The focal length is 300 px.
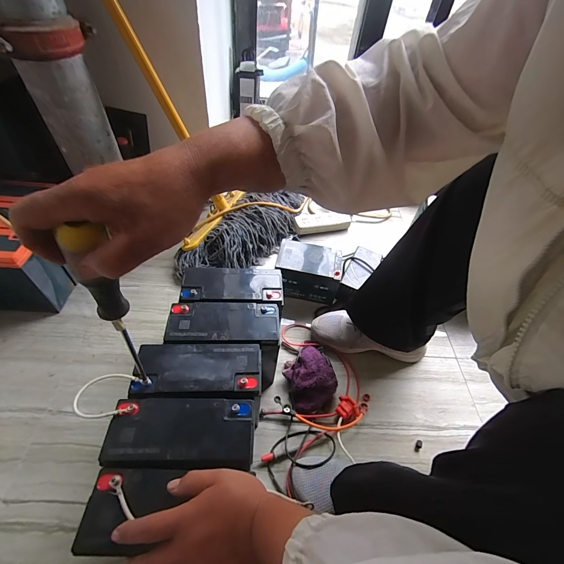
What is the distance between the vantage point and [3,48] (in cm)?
47.2

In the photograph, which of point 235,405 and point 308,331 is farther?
point 308,331

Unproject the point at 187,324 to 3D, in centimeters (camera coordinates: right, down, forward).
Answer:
(-14.8, 6.6, 46.4)

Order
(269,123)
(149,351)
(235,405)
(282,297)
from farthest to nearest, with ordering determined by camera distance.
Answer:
1. (282,297)
2. (149,351)
3. (235,405)
4. (269,123)

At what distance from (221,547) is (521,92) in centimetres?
42.7

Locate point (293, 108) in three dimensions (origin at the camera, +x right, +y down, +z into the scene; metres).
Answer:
(0.009, -0.131, 0.224)

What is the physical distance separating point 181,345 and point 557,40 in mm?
469

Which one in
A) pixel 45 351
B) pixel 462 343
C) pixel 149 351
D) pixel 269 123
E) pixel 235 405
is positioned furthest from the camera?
pixel 462 343

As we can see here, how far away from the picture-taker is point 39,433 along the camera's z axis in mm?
502

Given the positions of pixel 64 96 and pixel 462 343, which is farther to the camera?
pixel 462 343

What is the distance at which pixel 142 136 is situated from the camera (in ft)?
2.641

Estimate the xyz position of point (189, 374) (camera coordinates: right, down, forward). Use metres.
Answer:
(-0.128, 0.129, 0.413)

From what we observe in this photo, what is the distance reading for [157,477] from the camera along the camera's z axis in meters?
0.335

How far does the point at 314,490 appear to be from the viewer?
0.440 m

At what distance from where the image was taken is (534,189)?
7.81 inches

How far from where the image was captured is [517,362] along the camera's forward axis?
0.190 meters

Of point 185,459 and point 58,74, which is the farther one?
point 58,74

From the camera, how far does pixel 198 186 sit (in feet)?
0.700

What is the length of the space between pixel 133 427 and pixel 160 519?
0.112 metres

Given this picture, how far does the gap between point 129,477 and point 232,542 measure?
141 millimetres

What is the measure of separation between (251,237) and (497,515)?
67.6cm

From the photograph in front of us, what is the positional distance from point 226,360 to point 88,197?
296 mm

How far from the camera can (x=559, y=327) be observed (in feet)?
0.579
